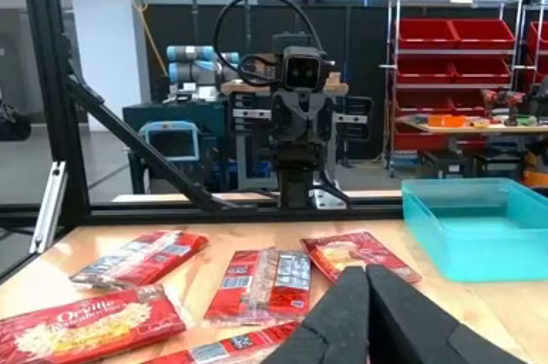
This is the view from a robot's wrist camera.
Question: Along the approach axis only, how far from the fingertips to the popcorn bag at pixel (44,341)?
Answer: 0.242 m.

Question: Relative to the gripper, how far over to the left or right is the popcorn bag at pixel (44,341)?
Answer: 0.253 m to the left.

